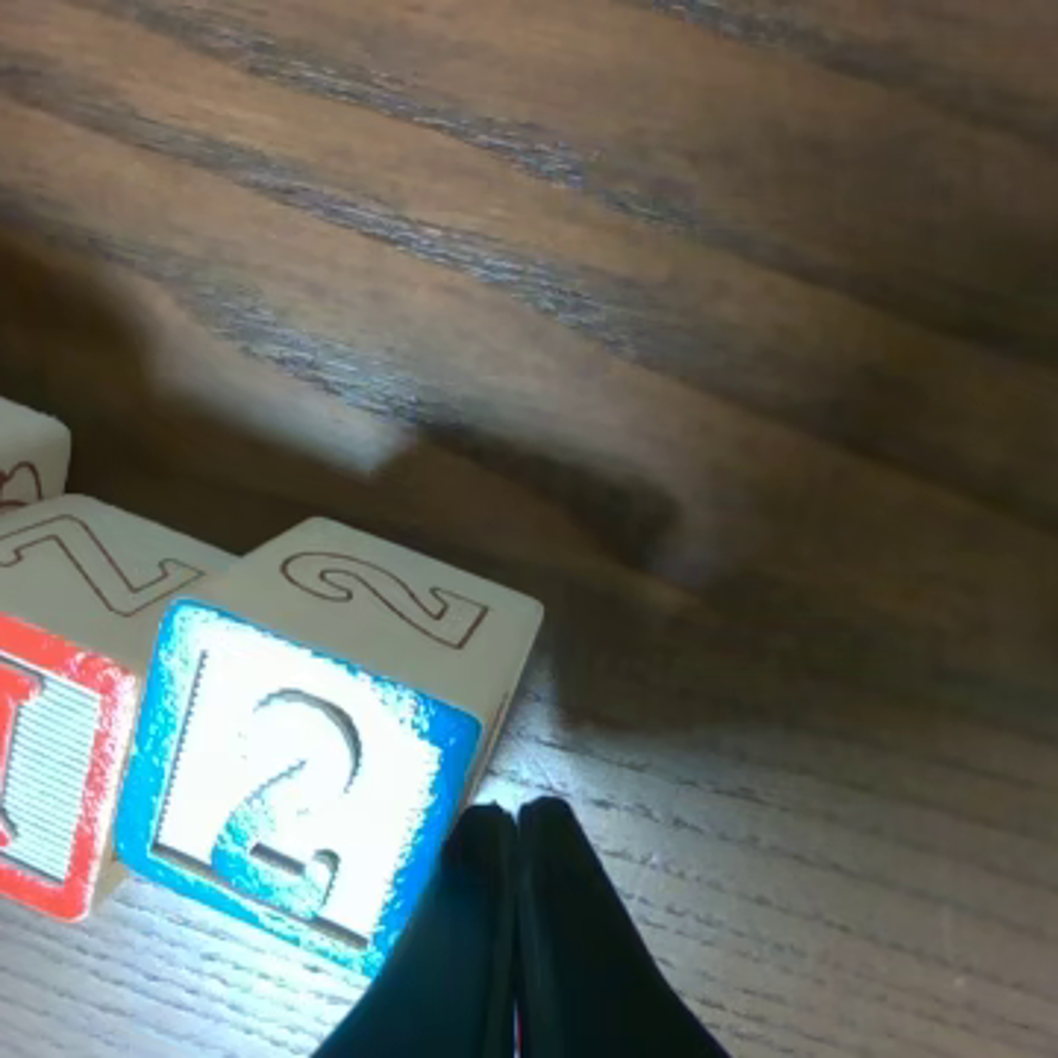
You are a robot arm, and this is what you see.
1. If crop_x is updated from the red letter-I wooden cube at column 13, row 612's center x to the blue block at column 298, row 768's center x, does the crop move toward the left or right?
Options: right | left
right
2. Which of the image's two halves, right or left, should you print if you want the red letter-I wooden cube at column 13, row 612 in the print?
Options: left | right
left
